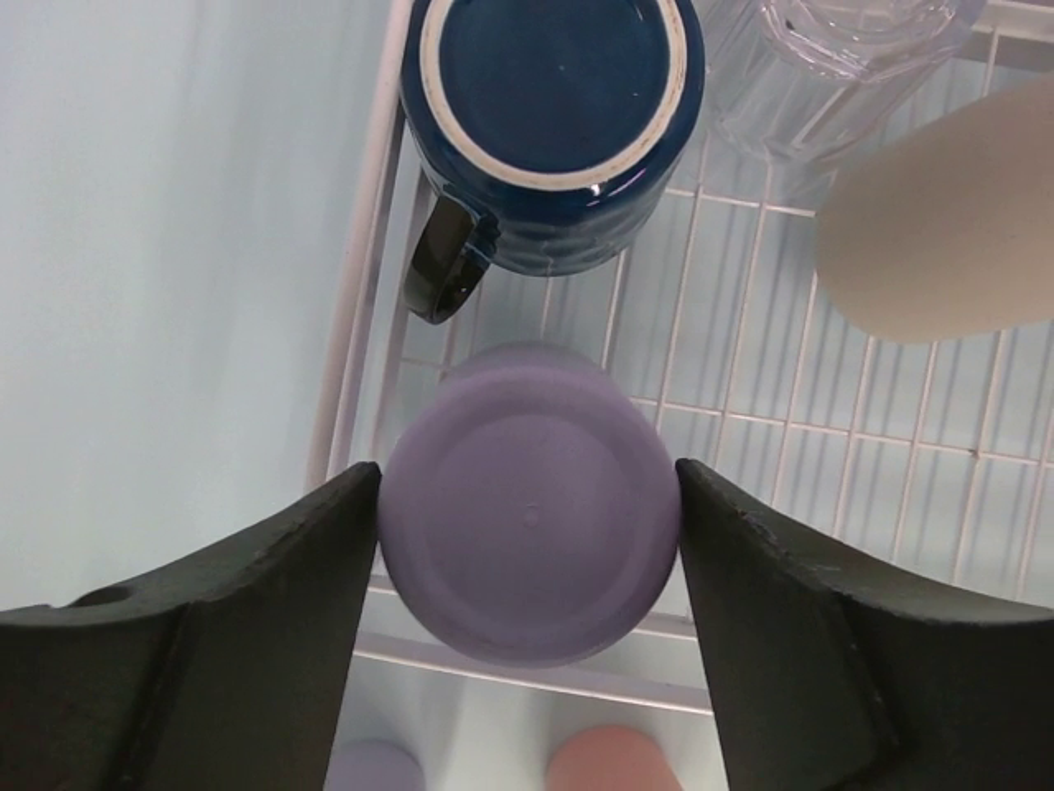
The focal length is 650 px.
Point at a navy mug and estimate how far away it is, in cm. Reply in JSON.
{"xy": [550, 107], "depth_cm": 16.8}
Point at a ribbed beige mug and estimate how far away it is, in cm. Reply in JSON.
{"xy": [934, 234], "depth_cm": 19.0}
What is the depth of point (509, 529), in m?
0.123
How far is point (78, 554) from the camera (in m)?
0.297
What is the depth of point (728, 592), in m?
0.107
